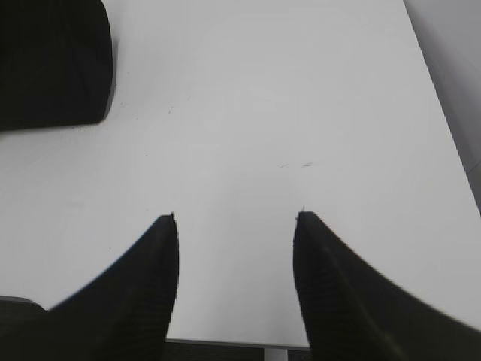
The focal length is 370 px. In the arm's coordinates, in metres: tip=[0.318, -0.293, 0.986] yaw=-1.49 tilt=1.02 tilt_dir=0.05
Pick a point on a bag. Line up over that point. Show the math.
Bag: pixel (52, 60)
Spot straight below the gripper: (221, 348)
Error right in the image ≈ -0.157 m
Error up in the image ≈ 0.225 m
Image right, in the arm's axes = (cos(yaw), sin(yaw)) = (cos(-1.49), sin(-1.49)) = (0.081, -0.997)
Image up, in the arm's axes = (-sin(yaw), cos(yaw)) = (0.997, 0.081)
Move = error right · image right + error up · image up = -0.157 · (0.081, -0.997) + 0.225 · (0.997, 0.081) = (0.212, 0.175) m
Target = tip + move = (0.318, -0.293) + (0.212, 0.175) = (0.530, -0.118) m
Length of the move = √(0.212² + 0.175²) = 0.275 m
Lined up to begin with (within 0.02 m)? 0.275 ≥ 0.02, so no
